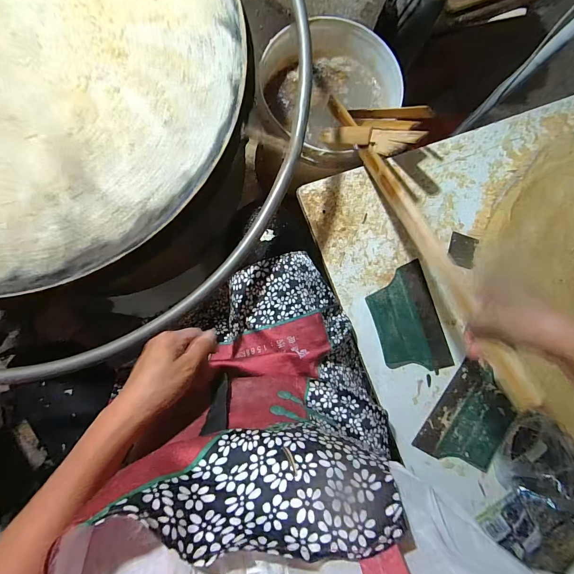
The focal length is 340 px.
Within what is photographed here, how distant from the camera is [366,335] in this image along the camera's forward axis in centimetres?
60.2

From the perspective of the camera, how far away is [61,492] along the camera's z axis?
1.006ft

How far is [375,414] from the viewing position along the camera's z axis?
19.69 inches

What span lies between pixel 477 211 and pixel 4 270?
0.763 metres

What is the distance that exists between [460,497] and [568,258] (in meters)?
0.477

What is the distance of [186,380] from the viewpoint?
0.376 m

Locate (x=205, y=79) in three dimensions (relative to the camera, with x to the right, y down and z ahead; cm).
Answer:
(-10.7, -27.6, 43.1)

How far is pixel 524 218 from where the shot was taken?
2.034 ft

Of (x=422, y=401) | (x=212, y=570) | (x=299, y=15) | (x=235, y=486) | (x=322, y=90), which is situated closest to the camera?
(x=212, y=570)

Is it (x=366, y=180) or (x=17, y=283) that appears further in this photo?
(x=366, y=180)

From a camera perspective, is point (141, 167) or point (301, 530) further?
point (141, 167)

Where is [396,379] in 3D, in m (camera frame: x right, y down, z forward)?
(0.194, 0.161, 0.602)

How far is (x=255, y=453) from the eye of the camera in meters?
0.257

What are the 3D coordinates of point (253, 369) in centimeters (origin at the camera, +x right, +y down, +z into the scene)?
(-4.6, 11.4, 47.8)

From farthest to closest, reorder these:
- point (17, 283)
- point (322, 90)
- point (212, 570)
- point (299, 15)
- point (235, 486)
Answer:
1. point (322, 90)
2. point (299, 15)
3. point (17, 283)
4. point (235, 486)
5. point (212, 570)

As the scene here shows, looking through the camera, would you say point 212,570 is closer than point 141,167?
Yes

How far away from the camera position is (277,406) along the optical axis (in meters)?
0.391

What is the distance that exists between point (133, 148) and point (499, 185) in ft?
2.170

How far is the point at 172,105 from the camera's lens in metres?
0.423

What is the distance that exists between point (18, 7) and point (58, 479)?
0.553 meters

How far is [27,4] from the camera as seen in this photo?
411 mm

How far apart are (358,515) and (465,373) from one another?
48.3 centimetres

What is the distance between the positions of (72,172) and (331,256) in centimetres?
40.7
